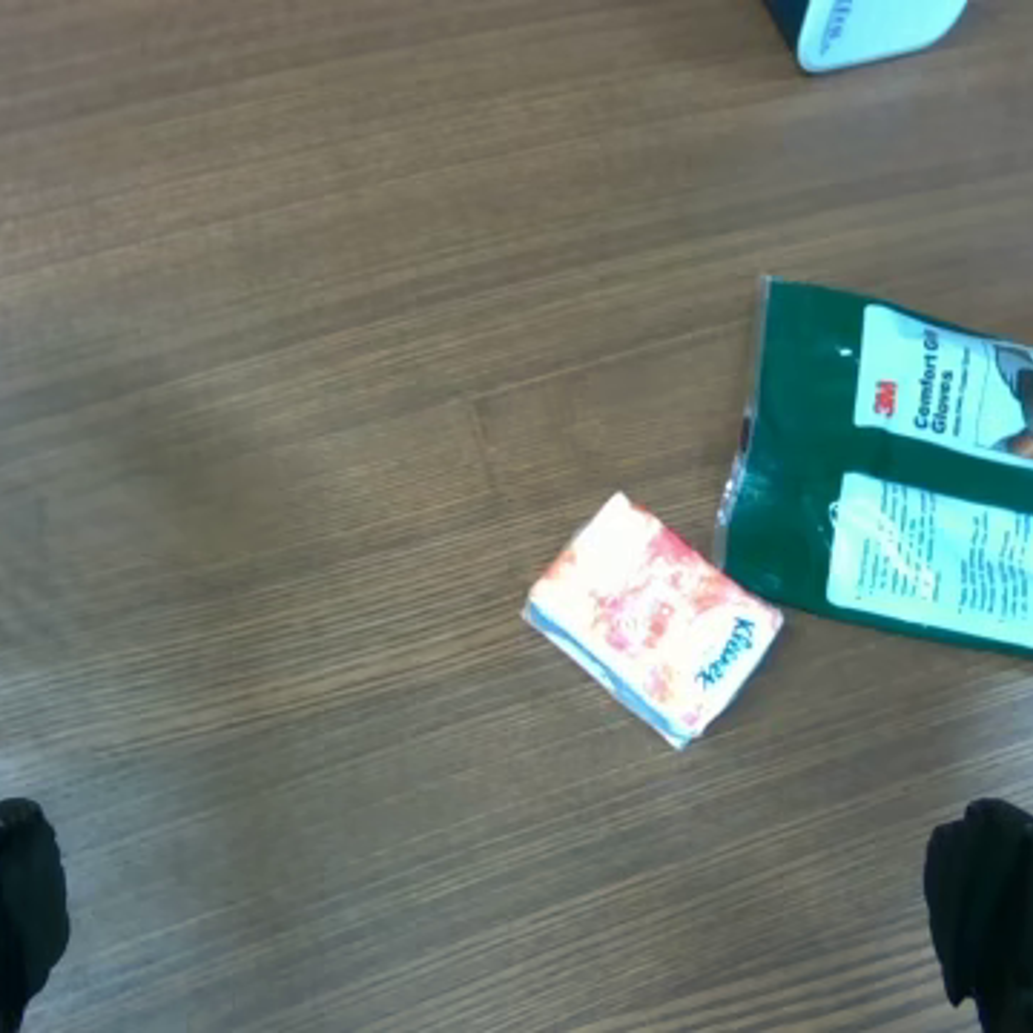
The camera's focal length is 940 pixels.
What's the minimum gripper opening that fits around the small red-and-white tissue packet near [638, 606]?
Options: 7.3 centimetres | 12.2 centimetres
7.3 centimetres
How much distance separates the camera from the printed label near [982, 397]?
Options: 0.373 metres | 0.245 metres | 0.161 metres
0.373 metres
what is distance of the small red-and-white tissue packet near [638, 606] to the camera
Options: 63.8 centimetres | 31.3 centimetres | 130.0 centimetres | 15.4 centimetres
31.3 centimetres
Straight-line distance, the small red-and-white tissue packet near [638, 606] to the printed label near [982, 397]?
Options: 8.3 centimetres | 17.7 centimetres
17.7 centimetres
